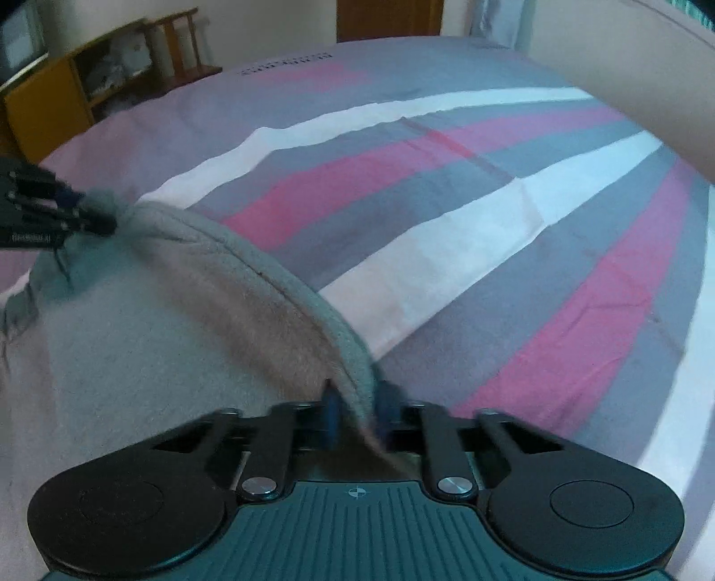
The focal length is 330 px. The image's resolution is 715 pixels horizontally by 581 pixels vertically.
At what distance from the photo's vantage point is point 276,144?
0.849ft

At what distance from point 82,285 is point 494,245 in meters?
0.27

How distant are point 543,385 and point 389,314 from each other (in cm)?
8.7

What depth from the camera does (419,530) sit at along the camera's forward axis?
0.150ft

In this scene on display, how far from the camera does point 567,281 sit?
18.5 cm

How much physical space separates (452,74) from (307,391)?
0.54 metres

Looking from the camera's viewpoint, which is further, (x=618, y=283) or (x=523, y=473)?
(x=618, y=283)

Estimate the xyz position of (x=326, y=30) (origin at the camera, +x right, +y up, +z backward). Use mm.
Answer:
(-206, 1668, -1488)

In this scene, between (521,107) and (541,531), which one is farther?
(521,107)

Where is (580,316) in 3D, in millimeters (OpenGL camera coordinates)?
(133, -6, -170)

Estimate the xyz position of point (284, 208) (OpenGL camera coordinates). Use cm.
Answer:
(-5.0, 6.5, -20.8)

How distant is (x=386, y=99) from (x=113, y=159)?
0.32m

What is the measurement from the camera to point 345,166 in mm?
239

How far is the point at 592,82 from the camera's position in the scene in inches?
27.84

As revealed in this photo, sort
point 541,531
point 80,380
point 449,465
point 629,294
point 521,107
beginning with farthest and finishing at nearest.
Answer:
1. point 521,107
2. point 629,294
3. point 80,380
4. point 449,465
5. point 541,531

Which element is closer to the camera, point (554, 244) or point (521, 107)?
point (554, 244)

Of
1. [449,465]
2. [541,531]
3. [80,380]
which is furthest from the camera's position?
[80,380]

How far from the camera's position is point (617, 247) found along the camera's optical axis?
0.21 m

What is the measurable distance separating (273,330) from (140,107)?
467mm

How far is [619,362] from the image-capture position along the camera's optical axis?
0.15 meters

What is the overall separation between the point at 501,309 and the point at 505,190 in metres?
0.12

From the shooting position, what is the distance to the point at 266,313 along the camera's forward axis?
0.487ft

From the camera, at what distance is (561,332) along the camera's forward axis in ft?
0.54
